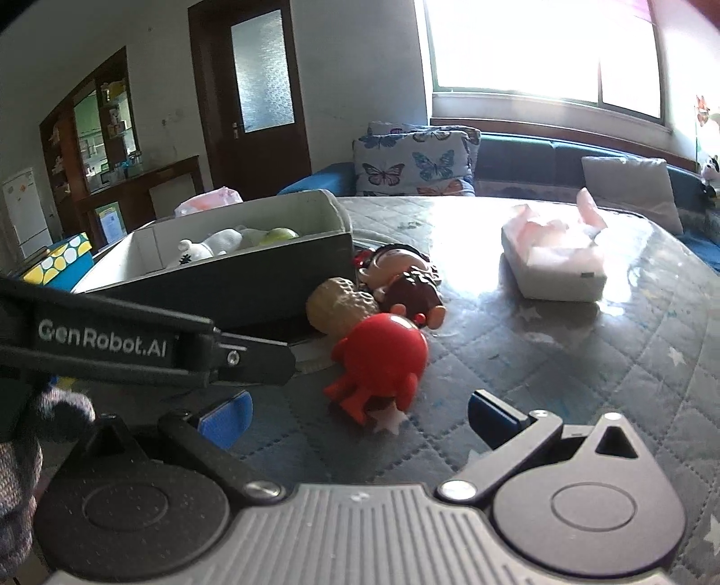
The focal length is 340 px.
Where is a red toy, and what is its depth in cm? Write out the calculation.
Location: (383, 352)
Edge pixels: (344, 409), (414, 325)
Size in pixels = √((414 − 344)² + (409 − 325)²) = 109 px
Actual size ≈ 6.2 cm
Distance = focal length × actual size ÷ size in pixels = 340 × 6.2 ÷ 109 = 19.3 cm
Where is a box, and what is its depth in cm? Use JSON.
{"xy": [266, 283], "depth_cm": 27.3}
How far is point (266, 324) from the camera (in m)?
0.293
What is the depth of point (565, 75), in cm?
177.5
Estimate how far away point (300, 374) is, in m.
0.230
